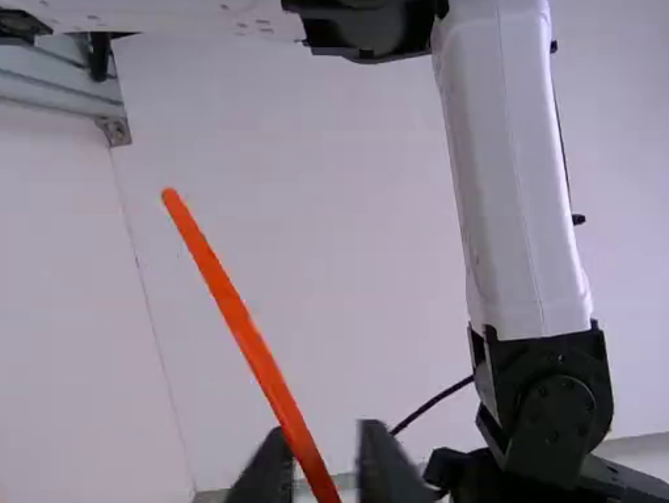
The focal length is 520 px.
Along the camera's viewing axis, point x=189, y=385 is 864 mm out.
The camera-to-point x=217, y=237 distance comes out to 820 mm.
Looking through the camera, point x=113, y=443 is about 676 mm away.
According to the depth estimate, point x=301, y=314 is 835 mm from the camera.
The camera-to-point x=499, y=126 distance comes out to 256 mm.
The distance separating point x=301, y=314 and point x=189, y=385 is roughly 231 mm.
